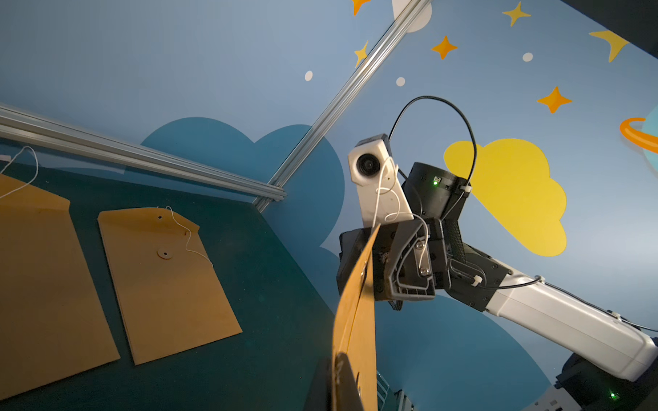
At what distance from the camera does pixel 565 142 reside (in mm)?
571

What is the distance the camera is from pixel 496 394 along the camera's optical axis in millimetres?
570

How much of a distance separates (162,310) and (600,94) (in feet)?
3.137

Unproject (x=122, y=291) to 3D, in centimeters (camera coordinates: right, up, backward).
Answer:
(-28.4, -11.1, -33.3)

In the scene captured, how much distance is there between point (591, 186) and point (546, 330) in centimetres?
47.1

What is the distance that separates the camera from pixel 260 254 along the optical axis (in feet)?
2.068

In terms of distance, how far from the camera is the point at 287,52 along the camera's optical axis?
0.558 m

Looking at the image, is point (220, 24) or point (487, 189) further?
point (487, 189)

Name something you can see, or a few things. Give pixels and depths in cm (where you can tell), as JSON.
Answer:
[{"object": "bag", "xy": [355, 322]}, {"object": "white string", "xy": [380, 187]}, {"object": "green mat", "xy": [274, 277], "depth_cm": 60.5}]

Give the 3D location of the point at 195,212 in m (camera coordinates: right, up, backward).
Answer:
(-0.306, -0.018, -0.564)

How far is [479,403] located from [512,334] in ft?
0.613

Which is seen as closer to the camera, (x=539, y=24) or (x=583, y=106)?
(x=583, y=106)

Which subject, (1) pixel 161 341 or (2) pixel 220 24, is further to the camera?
(2) pixel 220 24

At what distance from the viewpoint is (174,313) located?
1.188 feet

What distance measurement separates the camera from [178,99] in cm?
47.7

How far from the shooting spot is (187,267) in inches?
17.31

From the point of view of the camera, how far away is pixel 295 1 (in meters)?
0.496

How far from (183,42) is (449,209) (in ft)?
1.570
